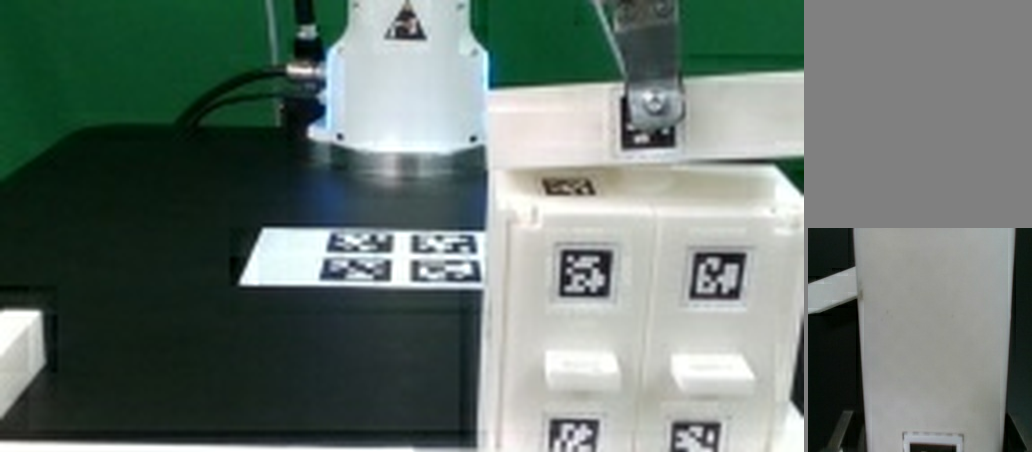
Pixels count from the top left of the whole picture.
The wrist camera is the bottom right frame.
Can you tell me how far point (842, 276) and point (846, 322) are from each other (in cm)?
4.7

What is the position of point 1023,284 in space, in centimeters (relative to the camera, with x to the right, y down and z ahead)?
(15.9, -4.7, 24.8)

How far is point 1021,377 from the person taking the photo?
0.849 feet

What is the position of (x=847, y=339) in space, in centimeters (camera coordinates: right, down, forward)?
(-10.9, 0.1, 23.3)

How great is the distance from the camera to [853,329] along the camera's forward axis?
0.762 feet

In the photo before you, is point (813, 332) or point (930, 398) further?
point (813, 332)

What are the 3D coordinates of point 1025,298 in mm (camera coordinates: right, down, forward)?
(164, -35, 250)

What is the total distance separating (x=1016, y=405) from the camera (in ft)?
0.858

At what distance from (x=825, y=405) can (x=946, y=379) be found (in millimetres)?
237

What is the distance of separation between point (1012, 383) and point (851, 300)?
26.2 centimetres

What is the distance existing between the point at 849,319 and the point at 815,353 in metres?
0.056

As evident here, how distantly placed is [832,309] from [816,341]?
0.035m

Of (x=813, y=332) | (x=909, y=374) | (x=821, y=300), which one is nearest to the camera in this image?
(x=909, y=374)

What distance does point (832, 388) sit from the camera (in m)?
0.236

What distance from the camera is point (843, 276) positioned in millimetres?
196

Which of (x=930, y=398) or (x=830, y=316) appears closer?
(x=930, y=398)

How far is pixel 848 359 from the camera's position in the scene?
235 mm

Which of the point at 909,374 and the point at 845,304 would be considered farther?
the point at 845,304

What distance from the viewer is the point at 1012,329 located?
0.253 m

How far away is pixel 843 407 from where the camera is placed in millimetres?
240

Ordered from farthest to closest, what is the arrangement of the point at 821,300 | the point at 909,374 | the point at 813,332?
1. the point at 813,332
2. the point at 821,300
3. the point at 909,374

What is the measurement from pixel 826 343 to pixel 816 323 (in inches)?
0.81

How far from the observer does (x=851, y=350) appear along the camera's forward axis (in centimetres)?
23.4
